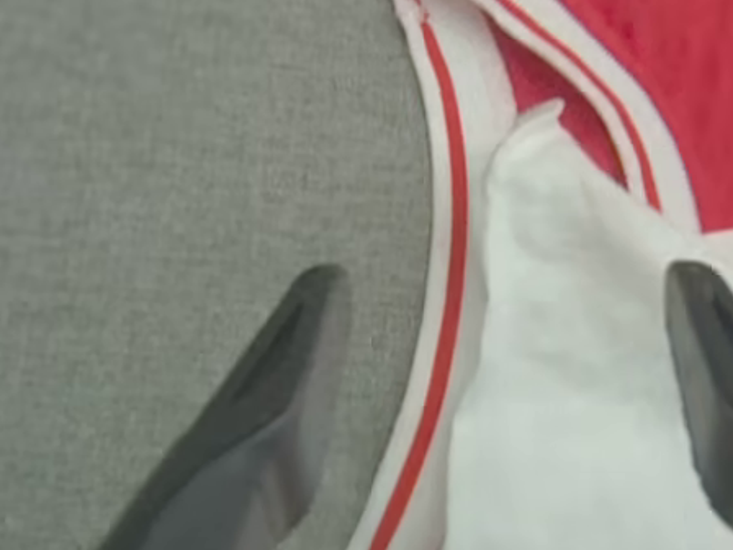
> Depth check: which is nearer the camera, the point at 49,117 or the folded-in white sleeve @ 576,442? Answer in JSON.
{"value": "folded-in white sleeve @ 576,442"}
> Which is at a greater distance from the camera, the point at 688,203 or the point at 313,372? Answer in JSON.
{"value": "point at 688,203"}
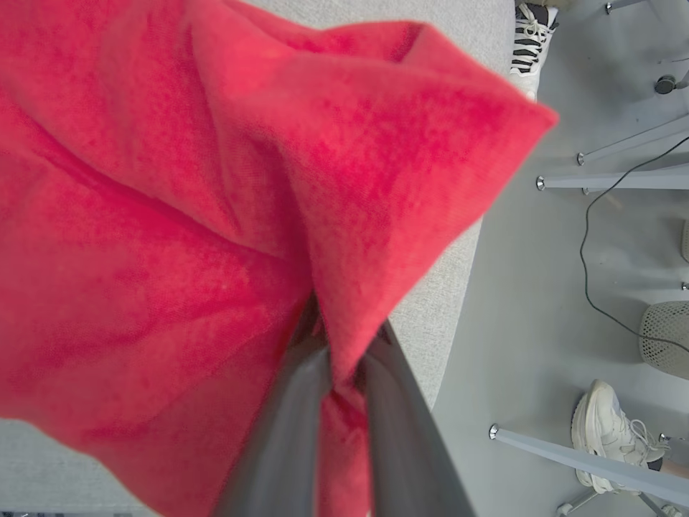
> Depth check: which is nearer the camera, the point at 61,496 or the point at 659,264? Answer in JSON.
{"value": "point at 61,496"}
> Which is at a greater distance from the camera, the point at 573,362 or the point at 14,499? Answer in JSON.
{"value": "point at 573,362"}
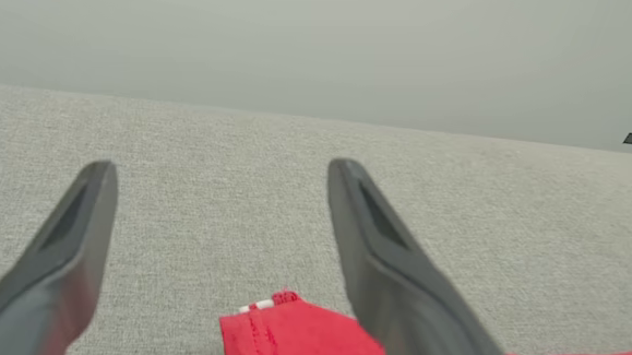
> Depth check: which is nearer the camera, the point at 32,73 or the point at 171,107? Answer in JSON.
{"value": "point at 171,107"}
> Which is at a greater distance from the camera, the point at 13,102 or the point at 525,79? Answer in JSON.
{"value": "point at 525,79"}
